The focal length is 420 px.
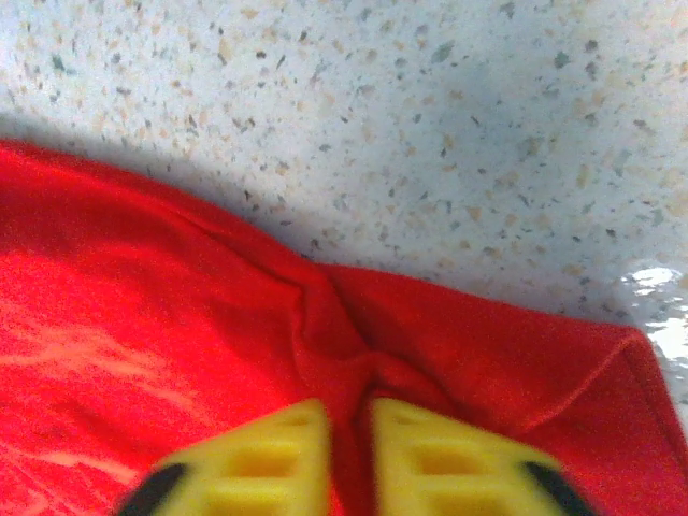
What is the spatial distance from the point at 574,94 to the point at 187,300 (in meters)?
0.10

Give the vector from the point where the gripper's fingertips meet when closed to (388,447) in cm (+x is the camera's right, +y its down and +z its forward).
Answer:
(0.6, -0.5, -2.5)

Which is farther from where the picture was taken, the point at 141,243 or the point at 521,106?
the point at 141,243

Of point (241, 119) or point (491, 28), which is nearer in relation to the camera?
point (491, 28)

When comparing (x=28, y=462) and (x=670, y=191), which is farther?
(x=28, y=462)

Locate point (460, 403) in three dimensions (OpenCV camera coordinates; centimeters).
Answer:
(2.5, 3.1, 9.2)

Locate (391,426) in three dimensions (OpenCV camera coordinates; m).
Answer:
(0.008, 0.029, 0.075)

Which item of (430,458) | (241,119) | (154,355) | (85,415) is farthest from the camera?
(85,415)

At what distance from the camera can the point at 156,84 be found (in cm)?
10.0

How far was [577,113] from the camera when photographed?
7.4cm

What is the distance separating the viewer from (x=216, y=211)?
0.10 metres

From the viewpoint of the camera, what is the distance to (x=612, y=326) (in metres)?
0.08

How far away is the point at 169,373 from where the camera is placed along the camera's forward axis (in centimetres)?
11.7

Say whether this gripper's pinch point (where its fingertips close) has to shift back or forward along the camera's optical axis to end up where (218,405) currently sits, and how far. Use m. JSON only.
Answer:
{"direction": "forward", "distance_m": 0.022}

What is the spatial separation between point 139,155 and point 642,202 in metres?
0.11

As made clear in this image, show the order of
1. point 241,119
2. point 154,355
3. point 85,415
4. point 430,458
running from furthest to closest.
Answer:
point 85,415, point 154,355, point 241,119, point 430,458

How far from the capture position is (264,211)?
102mm

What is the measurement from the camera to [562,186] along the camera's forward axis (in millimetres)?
79

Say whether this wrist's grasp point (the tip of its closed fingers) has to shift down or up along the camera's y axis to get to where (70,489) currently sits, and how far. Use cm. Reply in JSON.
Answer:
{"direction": "down", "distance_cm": 5.0}

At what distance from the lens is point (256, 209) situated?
102 mm

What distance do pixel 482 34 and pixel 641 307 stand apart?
60 mm

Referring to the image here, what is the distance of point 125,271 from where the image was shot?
110mm

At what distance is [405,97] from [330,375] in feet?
0.20

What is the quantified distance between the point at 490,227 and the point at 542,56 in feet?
0.10

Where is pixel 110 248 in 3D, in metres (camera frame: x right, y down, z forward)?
(-0.062, -0.004, 0.110)

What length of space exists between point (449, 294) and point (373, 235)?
0.069 feet

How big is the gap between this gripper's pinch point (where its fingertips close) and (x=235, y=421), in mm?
39
